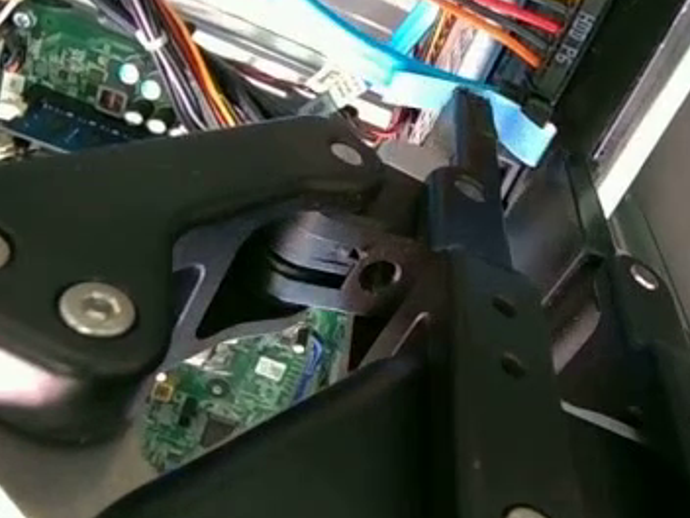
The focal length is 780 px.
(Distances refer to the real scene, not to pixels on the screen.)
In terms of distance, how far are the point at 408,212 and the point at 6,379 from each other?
0.201 ft

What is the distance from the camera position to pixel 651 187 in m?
0.289

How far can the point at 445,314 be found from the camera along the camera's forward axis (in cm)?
8.8

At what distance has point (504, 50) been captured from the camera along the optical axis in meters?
0.171

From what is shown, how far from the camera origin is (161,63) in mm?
251

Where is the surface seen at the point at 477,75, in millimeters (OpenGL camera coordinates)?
(29, 41, -169)

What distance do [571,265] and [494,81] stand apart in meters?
0.059

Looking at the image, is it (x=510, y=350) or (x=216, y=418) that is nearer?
(x=510, y=350)

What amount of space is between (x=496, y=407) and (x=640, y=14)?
0.103 m

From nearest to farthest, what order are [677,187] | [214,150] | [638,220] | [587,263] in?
[214,150], [587,263], [677,187], [638,220]

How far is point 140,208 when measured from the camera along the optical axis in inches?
3.30

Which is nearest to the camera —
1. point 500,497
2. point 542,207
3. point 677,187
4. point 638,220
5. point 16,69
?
point 500,497

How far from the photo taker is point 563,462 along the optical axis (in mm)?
72

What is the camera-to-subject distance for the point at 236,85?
25.9cm

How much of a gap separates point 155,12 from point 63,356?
0.197 metres

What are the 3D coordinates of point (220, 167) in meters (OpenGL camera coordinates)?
(-0.015, 0.011, -0.095)

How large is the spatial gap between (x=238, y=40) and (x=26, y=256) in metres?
0.257

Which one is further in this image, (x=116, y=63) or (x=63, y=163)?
(x=116, y=63)

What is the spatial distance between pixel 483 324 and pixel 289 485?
29 millimetres

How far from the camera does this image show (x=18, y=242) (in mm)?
74

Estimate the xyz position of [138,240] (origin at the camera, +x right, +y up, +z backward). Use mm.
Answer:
(-20, 2, -80)

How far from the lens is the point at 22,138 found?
0.989 ft

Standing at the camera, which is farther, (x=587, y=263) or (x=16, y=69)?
(x=16, y=69)
